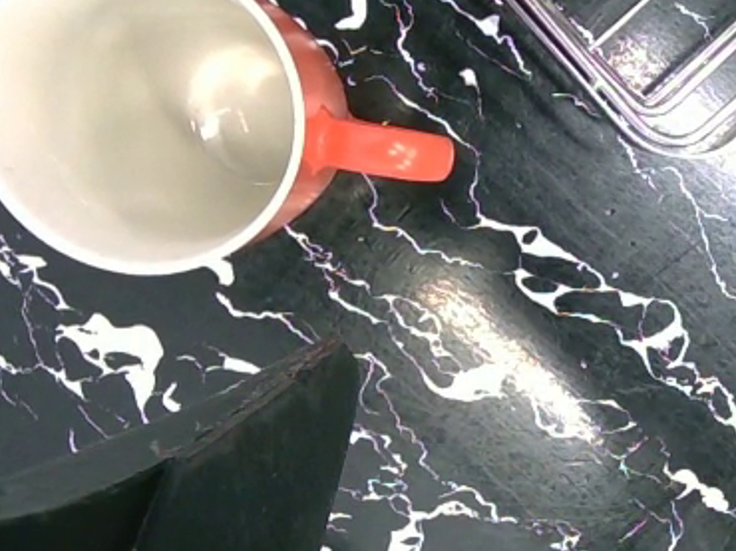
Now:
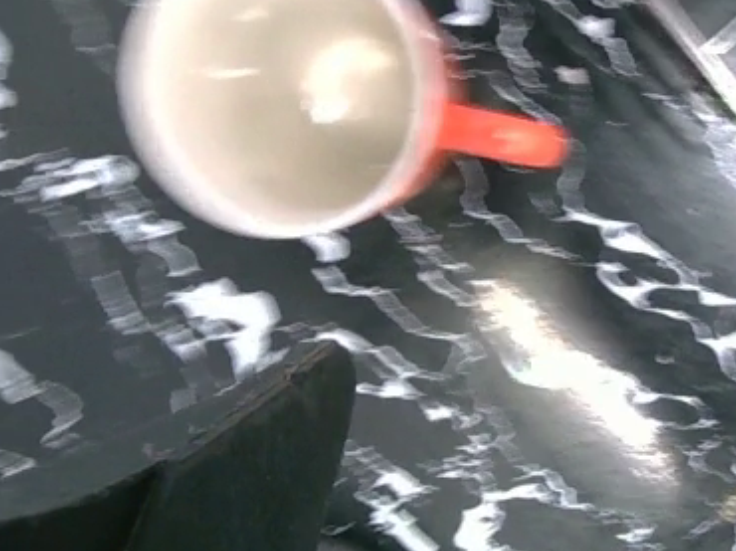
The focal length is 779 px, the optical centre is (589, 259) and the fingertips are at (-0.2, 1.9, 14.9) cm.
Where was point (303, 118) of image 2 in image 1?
[180, 140]
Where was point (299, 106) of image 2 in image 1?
[174, 127]
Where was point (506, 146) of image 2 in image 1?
[395, 157]
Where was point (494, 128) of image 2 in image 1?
[381, 139]
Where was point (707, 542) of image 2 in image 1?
[640, 544]
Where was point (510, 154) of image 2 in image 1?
[400, 166]
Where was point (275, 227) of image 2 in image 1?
[150, 262]
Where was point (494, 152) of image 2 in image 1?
[384, 164]
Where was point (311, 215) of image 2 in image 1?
[190, 247]
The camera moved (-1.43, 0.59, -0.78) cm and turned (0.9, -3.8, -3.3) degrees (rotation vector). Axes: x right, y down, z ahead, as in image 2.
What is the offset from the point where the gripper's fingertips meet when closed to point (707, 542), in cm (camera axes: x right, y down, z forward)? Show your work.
Same point in image 1: (640, 544)
Lens distortion: small
With the camera's turn undone = (640, 544) rotated by (-0.9, 3.8, 3.3) degrees = (676, 564)
Disparity in x = 676 - 707 = -31 px
Pixels from centre = 676 - 589 = 87 px
Depth = (focal length * move right - pixels from centre * move ahead) / disparity = (779 * (-1.43) - 87 * (-0.78)) / (-31) = (-1113.97 - (-67.86)) / (-31) = -1046.11 / (-31) = 33.7 cm
Right of the camera = (x - centre x) * depth / focal length = (707 - 589) * 33.7 / 779 = 5.1 cm
Down from the camera = (y - centre y) * depth / focal length = (542 - 259) * 33.7 / 779 = 12.2 cm
From the fingertips = (right, down, depth) - fingertips = (5.1, 12.2, 33.7) - (-0.2, 1.9, 14.9) = (5.3, 10.3, 18.8) cm
Between the fingers? no
